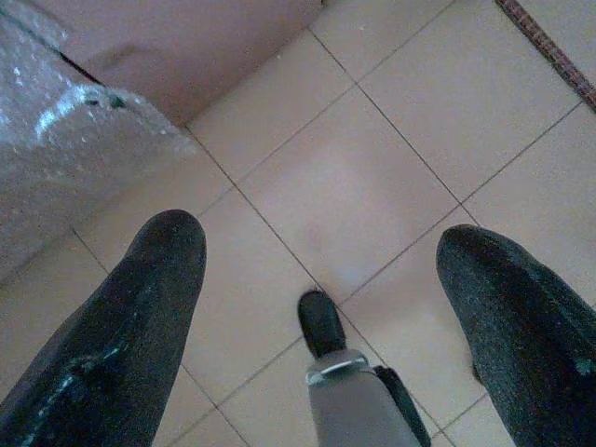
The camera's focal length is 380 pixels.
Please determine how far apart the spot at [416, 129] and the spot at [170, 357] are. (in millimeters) 688
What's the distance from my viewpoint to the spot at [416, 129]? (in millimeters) 692
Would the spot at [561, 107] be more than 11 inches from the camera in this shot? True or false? true
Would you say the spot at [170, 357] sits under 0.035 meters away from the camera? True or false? false
